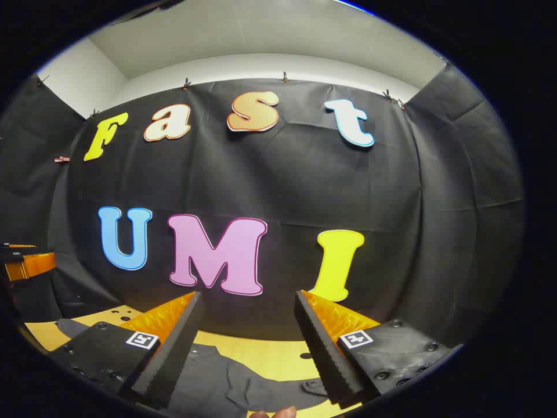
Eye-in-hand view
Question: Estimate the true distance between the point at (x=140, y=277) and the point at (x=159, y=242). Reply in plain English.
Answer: A string stretched from the point at (x=140, y=277) to the point at (x=159, y=242) would measure 22.7 cm.

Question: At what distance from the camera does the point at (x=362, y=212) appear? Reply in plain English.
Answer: The depth of the point at (x=362, y=212) is 59.0 cm.

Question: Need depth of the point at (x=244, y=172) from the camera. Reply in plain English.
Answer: The z-distance from the camera to the point at (x=244, y=172) is 61.0 cm.

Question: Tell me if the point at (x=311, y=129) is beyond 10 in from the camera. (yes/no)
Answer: Yes

